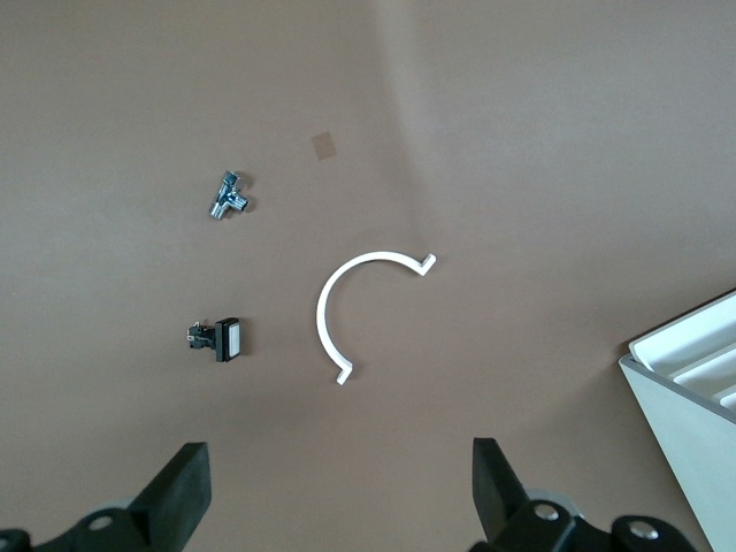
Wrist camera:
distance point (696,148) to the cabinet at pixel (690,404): 31.6 centimeters
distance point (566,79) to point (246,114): 39.3 centimeters
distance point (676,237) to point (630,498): 35.3 centimeters
